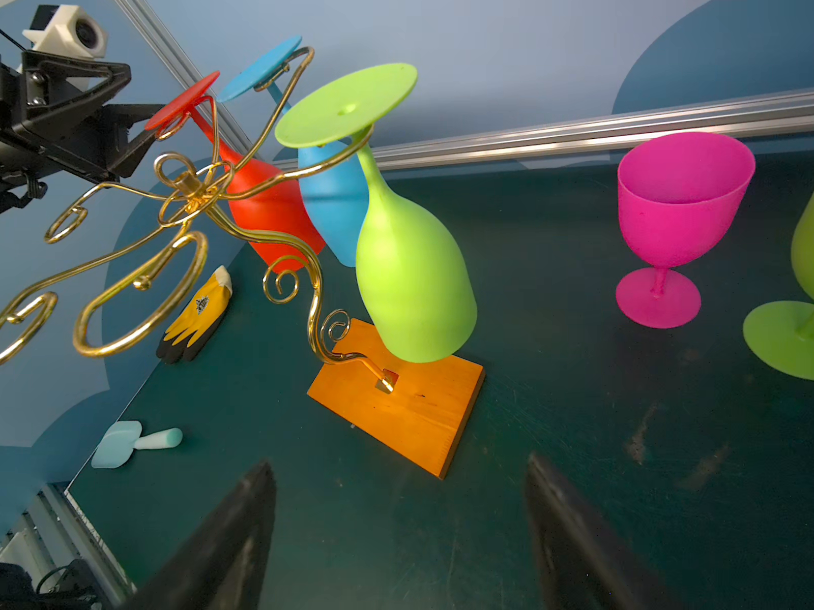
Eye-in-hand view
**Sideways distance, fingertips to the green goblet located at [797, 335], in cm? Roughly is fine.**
37 cm right

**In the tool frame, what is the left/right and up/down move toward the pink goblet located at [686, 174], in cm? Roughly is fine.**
26 cm right, then 3 cm up

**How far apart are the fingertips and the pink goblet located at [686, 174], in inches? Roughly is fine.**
14 in

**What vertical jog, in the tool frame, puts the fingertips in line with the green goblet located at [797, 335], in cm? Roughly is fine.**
9 cm down

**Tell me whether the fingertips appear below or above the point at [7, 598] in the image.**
above

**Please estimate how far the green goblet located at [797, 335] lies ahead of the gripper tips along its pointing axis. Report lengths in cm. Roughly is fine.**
19 cm

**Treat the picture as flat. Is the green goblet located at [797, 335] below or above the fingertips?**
above

